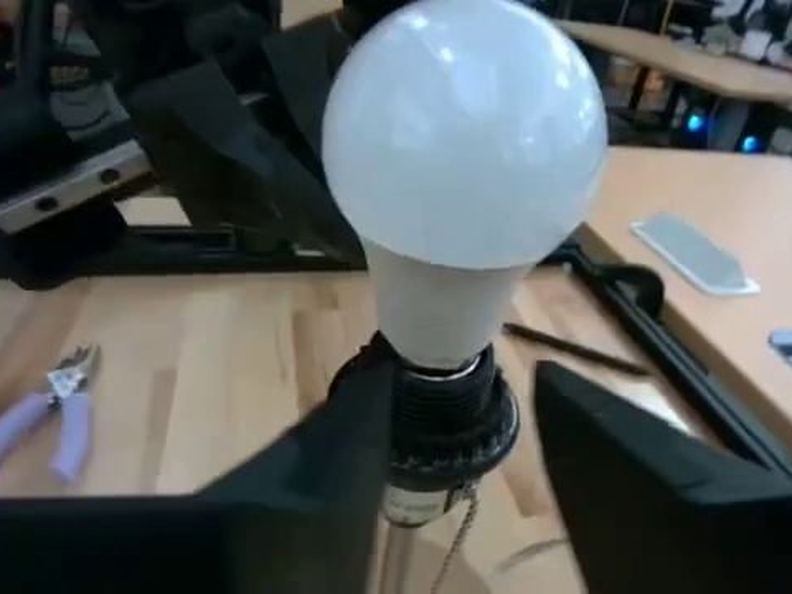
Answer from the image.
A robot must accept the correct claim about distance to the camera. Which does it accept: the socket at (447,419) is nearer or the bulb at (464,139) is nearer?
1. the bulb is nearer
2. the socket is nearer
Answer: 1
Stretching a string straight from the camera to each, which of the socket at (447,419) or the bulb at (464,139) needs less string?
1. the socket
2. the bulb
Answer: 2
